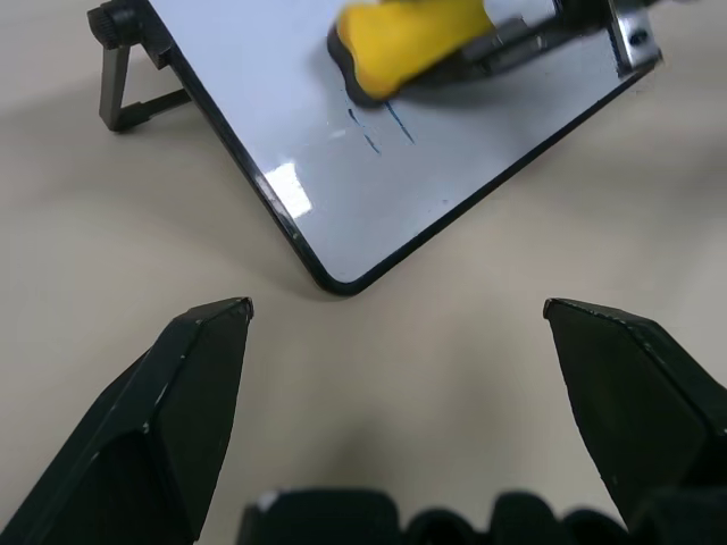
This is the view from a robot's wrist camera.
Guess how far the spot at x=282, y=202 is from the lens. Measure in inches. It's roughly 6.4 in from the lens.
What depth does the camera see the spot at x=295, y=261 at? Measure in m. 0.183 m or so.
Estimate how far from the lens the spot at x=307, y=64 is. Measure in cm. Looks like 17.8 cm.
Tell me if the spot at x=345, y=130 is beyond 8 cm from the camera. Yes.
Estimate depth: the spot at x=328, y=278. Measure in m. Somewhere near 0.165 m.
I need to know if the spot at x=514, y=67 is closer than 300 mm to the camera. Yes.
